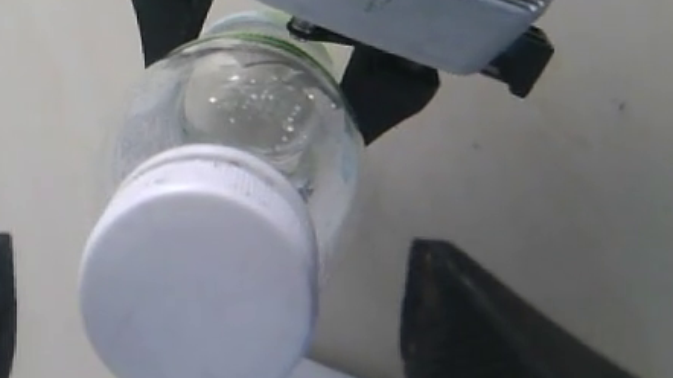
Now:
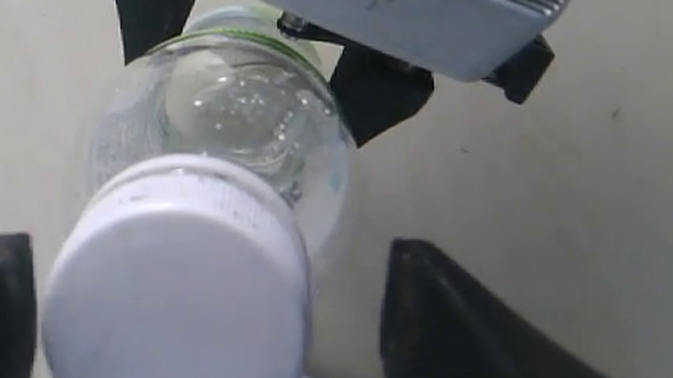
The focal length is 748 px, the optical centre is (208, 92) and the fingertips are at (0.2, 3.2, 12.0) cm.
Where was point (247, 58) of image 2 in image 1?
[258, 58]
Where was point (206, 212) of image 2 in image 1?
[221, 192]
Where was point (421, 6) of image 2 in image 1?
[415, 6]
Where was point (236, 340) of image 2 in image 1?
[250, 305]
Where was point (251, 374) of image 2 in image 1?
[264, 334]
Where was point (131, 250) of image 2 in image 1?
[155, 228]
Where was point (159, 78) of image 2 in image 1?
[178, 79]
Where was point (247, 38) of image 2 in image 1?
[259, 41]
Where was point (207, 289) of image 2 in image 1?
[224, 260]
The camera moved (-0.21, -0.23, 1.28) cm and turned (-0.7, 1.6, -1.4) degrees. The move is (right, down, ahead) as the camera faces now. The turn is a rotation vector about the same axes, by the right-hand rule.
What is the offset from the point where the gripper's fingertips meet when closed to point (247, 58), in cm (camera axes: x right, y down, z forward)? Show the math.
Same point in image 1: (258, 58)
Lens distortion: small
Corrected for the turn = (258, 58) rotated by (0.7, -1.6, 1.4) degrees = (238, 50)
Parallax in x = 238 - 247 = -9 px, too small to triangulate
Depth ~ 16.3 cm
Right of the camera = (x - centre x) * depth / focal length = (247 - 208) * 16.3 / 748 = 0.8 cm
Down from the camera = (y - centre y) * depth / focal length = (58 - 92) * 16.3 / 748 = -0.7 cm
Offset = (right, down, depth) - fingertips = (0.8, -0.7, 16.3) - (0.2, 3.2, 12.0) = (0.6, -3.9, 4.3) cm
Between the fingers? no
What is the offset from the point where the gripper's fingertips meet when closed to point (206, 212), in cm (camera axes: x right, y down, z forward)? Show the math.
Same point in image 1: (221, 192)
Lens distortion: small
Corrected for the turn = (221, 192) rotated by (0.7, -1.6, 1.4) degrees = (198, 183)
Parallax in y = 183 - 212 = -29 px
Pixels from centre = 183 - 92 = 91 px
Depth = (focal length * move down - pixels from centre * move ahead) / parallax = (748 * (-0.23) - 91 * 1.28) / (-29) = (-172.04 - 116.48) / (-29) = -288.52 / (-29) = 9.9 cm
Right of the camera = (x - centre x) * depth / focal length = (206 - 208) * 9.9 / 748 = 0.0 cm
Down from the camera = (y - centre y) * depth / focal length = (212 - 92) * 9.9 / 748 = 1.6 cm
Offset = (right, down, depth) - fingertips = (0.0, 1.6, 9.9) - (0.2, 3.2, 12.0) = (-0.2, -1.6, -2.1) cm
Between the fingers? no
